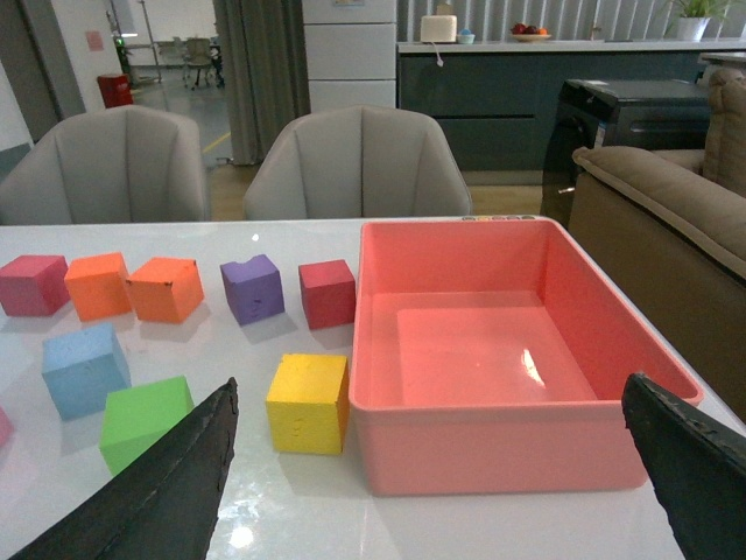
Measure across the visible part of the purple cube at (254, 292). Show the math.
Physical size: about 7.4 cm
Edge pixels: (247, 261), (261, 319)
Size in pixels = sqrt((261 - 247)^2 + (319 - 261)^2) = 60 px
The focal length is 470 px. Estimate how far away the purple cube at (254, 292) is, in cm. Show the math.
Distance from the camera = focal length * physical size / size in pixels = 470 * 7.4 / 60 = 58.0 cm
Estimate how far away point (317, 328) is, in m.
0.57
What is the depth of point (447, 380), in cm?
48.3
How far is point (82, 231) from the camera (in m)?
0.85
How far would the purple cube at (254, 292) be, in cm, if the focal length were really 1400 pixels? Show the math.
Distance from the camera = focal length * physical size / size in pixels = 1400 * 7.4 / 60 = 172.7 cm
